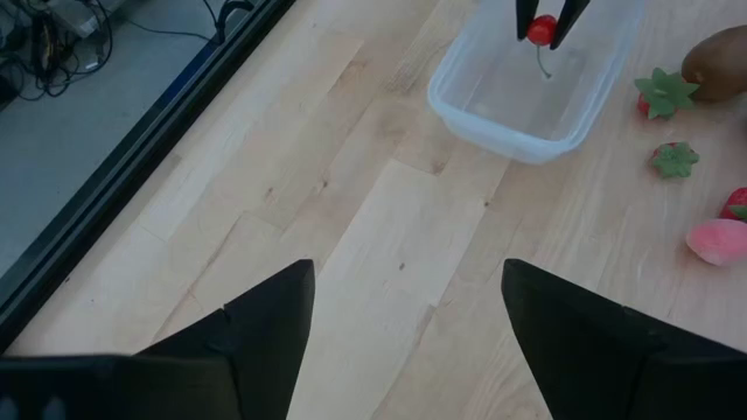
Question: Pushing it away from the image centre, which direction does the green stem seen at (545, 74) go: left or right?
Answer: Right

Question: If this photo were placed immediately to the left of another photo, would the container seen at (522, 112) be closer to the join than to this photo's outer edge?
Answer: Yes

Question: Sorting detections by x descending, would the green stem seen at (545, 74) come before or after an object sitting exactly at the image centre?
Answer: Before

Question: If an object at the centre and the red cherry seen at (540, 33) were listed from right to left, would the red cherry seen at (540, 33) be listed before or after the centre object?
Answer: Before

